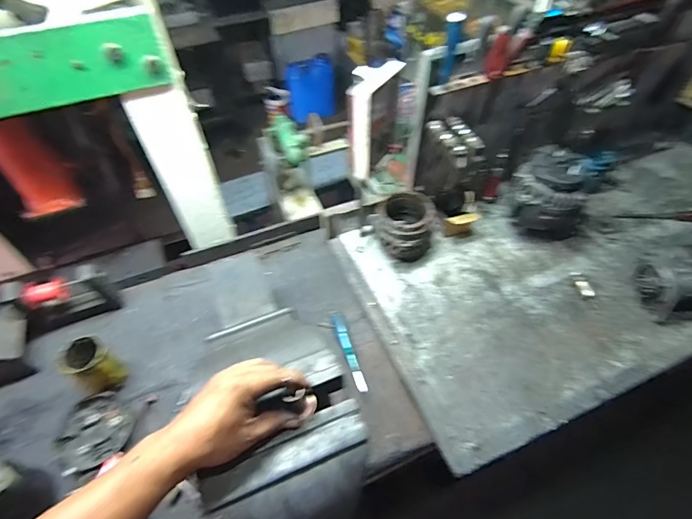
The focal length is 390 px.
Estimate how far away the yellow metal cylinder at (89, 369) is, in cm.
73.8
